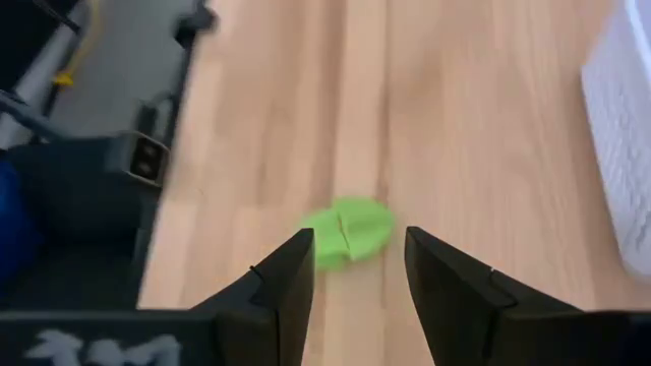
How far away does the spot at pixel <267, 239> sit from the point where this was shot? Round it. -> around 30 centimetres
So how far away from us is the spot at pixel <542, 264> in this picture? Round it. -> around 24 centimetres
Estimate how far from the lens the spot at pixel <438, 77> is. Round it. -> around 31 centimetres
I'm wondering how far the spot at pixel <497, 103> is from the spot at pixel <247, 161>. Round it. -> around 24 centimetres
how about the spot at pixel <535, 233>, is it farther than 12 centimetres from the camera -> yes
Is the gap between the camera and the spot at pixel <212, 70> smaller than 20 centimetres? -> no
